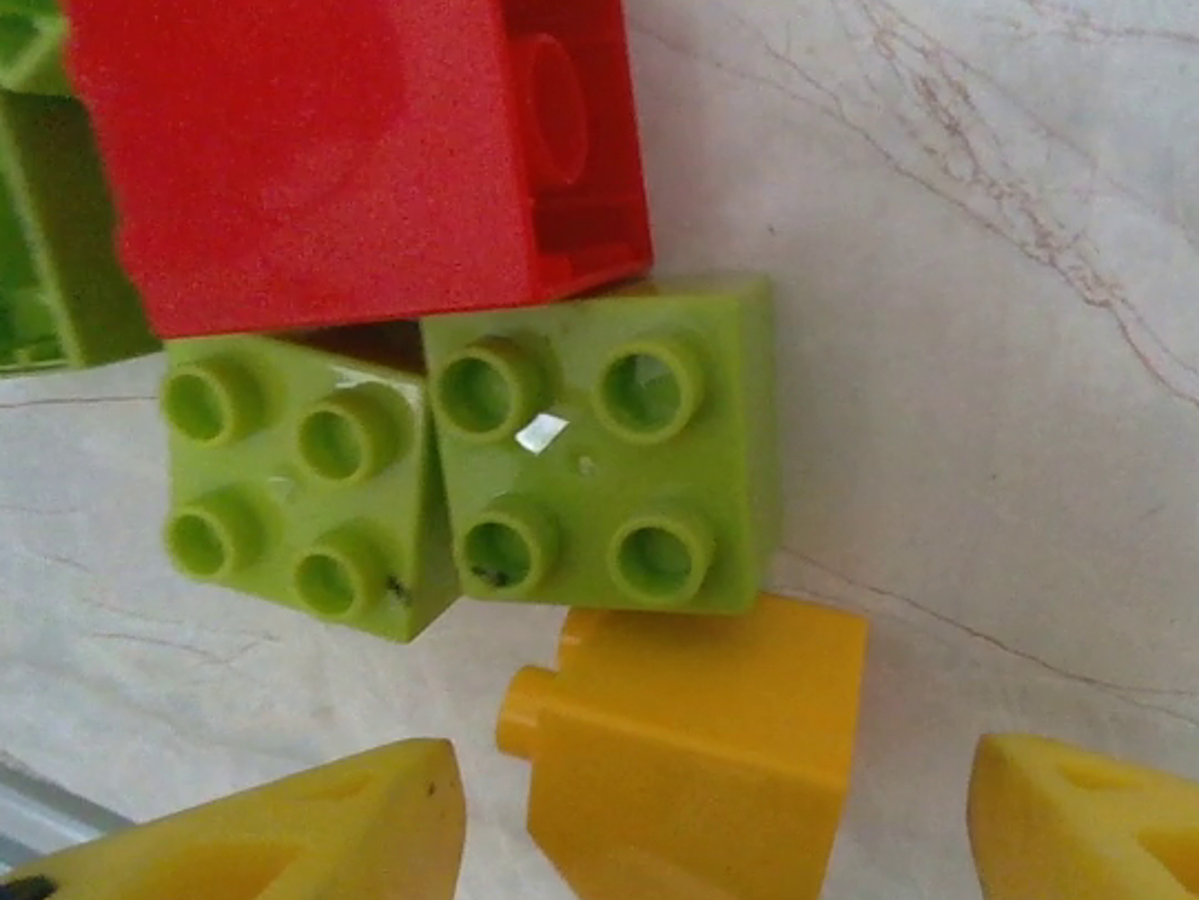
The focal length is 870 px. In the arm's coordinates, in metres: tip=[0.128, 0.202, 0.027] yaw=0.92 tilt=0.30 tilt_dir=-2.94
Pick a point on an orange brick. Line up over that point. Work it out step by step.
Orange brick: pixel (685, 781)
Where the gripper would land: (712, 781)
Offset right in the image ≈ -0.001 m
Offset up in the image ≈ 0.006 m
Image right, in the arm's axes = (cos(yaw), sin(yaw)) = (cos(0.92), sin(0.92)) = (0.606, 0.796)
Image up, in the arm's axes = (-sin(yaw), cos(yaw)) = (-0.796, 0.606)
Move = offset right · image right + offset up · image up = -0.001 · (0.606, 0.796) + 0.006 · (-0.796, 0.606) = (-0.005, 0.003) m
New position = tip + move = (0.128, 0.202) + (-0.005, 0.003) = (0.123, 0.205) m
Length of the move = √((-0.005)² + 0.003²) = 0.006 m
Lined up to begin with (within 0.02 m)? 0.006 < 0.02, so yes
